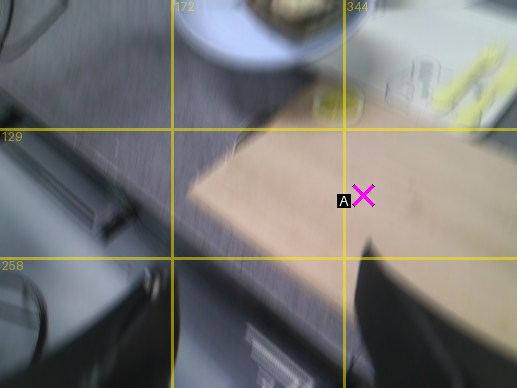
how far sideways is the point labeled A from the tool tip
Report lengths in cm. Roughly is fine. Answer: 10 cm to the right
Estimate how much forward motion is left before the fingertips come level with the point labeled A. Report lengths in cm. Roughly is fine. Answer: approx. 26 cm
